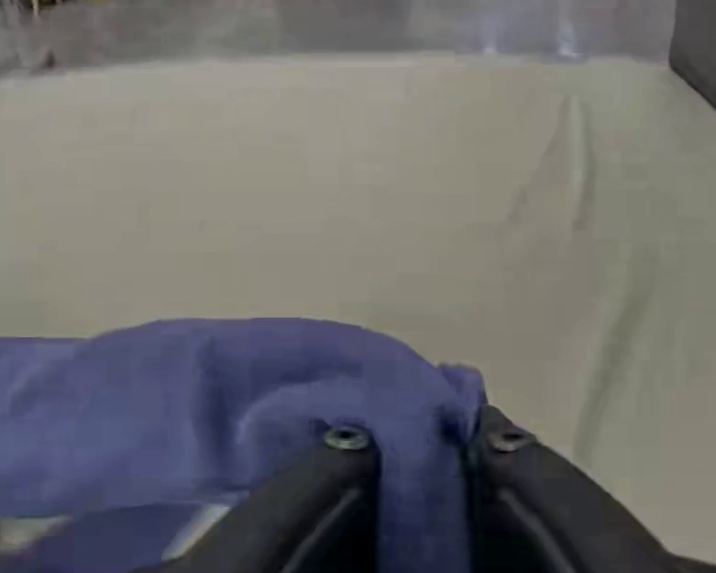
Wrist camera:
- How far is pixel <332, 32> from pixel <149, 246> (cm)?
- Approximately 247.3 centimetres.
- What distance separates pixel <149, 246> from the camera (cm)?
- Approximately 61.4 centimetres.
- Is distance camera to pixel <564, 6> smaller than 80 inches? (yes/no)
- No.
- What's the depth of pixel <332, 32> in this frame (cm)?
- Approximately 267.5 centimetres.
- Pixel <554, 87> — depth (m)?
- Approximately 0.867 metres.
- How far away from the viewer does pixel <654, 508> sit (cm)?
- Approximately 34.9 centimetres.
